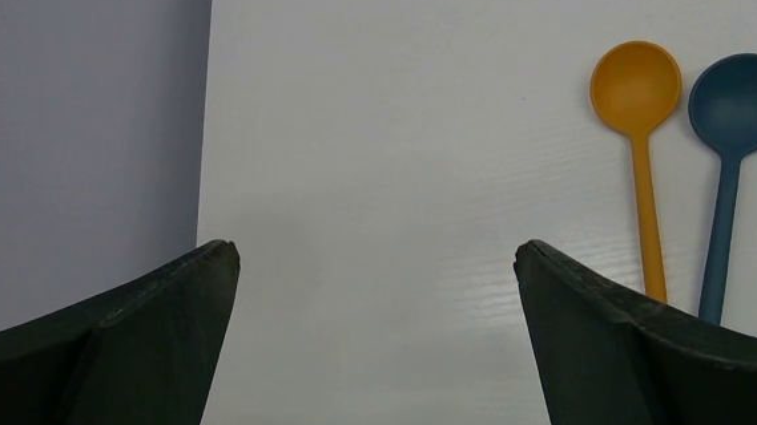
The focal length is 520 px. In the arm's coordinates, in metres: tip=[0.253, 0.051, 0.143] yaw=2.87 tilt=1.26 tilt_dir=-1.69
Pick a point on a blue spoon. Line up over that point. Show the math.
Blue spoon: at (743, 101)
Where the gripper would land: (498, 300)
Gap right in the picture: about 0.122 m
Gap up in the picture: about 0.080 m
Picture right, in the arm's axes = (cos(yaw), sin(yaw)) = (cos(2.87), sin(2.87)) = (-0.963, 0.268)
Picture up, in the arm's axes = (-sin(yaw), cos(yaw)) = (-0.268, -0.963)
Move = gap right * picture right + gap up * picture up = 0.122 * (-0.963, 0.268) + 0.080 * (-0.268, -0.963) = (-0.139, -0.044) m
Goal = tip + move = (0.253, 0.051) + (-0.139, -0.044) = (0.114, 0.007) m
Length of the move = sqrt((-0.139)^2 + (-0.044)^2) = 0.146 m
Lined up to begin with (within 0.02 m)? 0.146 >= 0.02, so no
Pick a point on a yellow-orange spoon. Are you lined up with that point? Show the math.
Yellow-orange spoon: at (636, 81)
Where the gripper would land: (498, 300)
Gap right in the picture: about 0.081 m
Gap up in the picture: about 0.100 m
Picture right, in the arm's axes = (cos(yaw), sin(yaw)) = (cos(2.87), sin(2.87)) = (-0.963, 0.268)
Picture up, in the arm's axes = (-sin(yaw), cos(yaw)) = (-0.268, -0.963)
Move = gap right * picture right + gap up * picture up = 0.081 * (-0.963, 0.268) + 0.100 * (-0.268, -0.963) = (-0.105, -0.075) m
Goal = tip + move = (0.253, 0.051) + (-0.105, -0.075) = (0.148, -0.024) m
Length of the move = sqrt((-0.105)^2 + (-0.075)^2) = 0.129 m
Lined up (within 0.02 m)? 0.129 >= 0.02, so no
